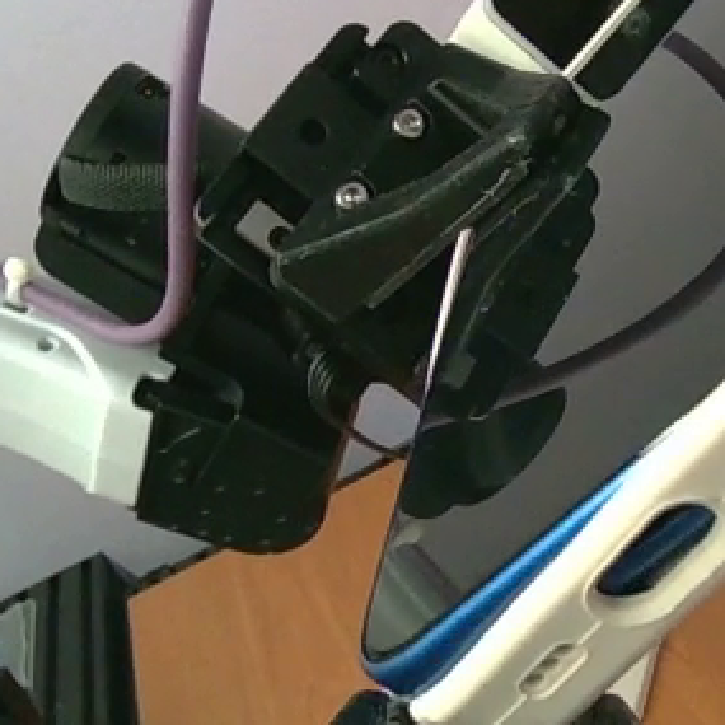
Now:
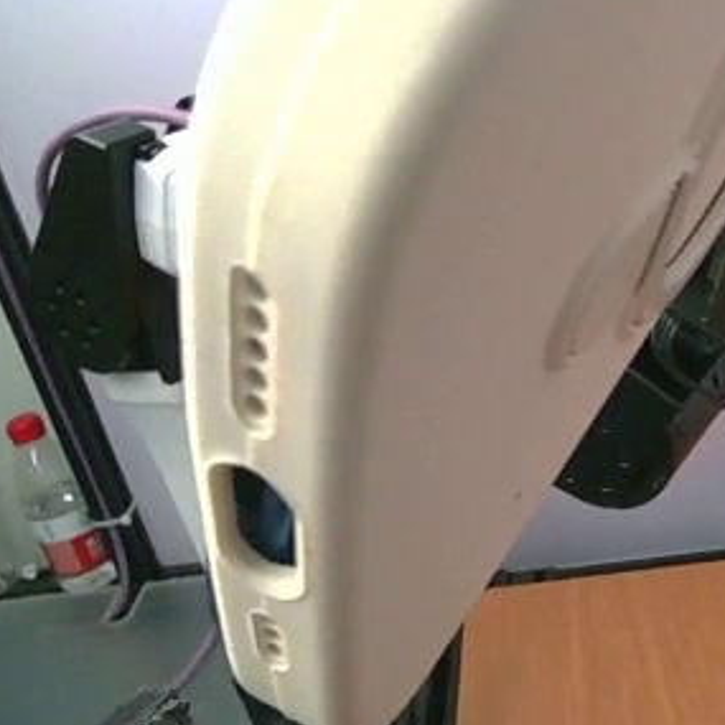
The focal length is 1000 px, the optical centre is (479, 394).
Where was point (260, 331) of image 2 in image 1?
moved
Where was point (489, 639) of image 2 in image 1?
[160, 637]
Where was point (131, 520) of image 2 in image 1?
out of view
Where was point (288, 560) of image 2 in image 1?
moved
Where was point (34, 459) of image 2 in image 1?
out of view
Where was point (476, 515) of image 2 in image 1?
moved
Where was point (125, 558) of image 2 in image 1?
out of view
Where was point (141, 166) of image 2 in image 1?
out of view
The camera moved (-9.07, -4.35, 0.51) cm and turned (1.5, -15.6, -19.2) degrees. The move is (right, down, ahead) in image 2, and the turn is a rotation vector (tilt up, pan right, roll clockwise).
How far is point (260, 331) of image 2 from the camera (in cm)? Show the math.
Same point in image 1: it moved, so can't triangulate
Depth: about 5.4 cm
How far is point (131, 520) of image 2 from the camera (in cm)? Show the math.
Same point in image 1: out of view, so can't triangulate
Depth: about 89.2 cm
